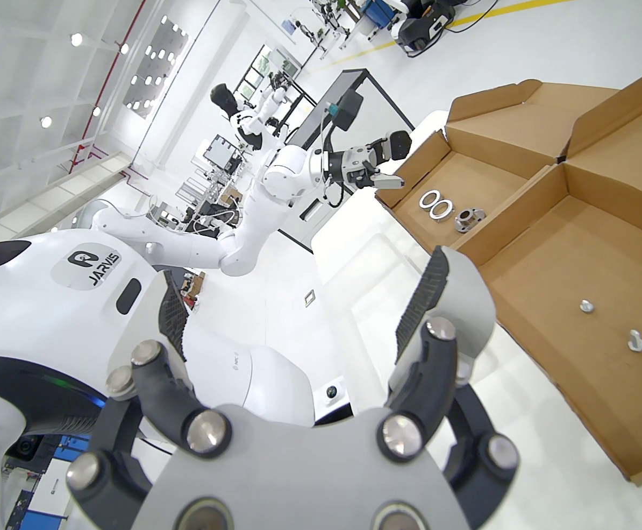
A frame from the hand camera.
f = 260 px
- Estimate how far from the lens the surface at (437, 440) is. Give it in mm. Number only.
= 364
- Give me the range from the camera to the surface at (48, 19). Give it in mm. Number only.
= 2584
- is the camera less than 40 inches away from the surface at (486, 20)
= No
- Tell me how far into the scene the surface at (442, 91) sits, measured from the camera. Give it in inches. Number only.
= 87.0
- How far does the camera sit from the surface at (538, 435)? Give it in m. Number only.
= 0.290
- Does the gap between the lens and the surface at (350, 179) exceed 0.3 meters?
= Yes
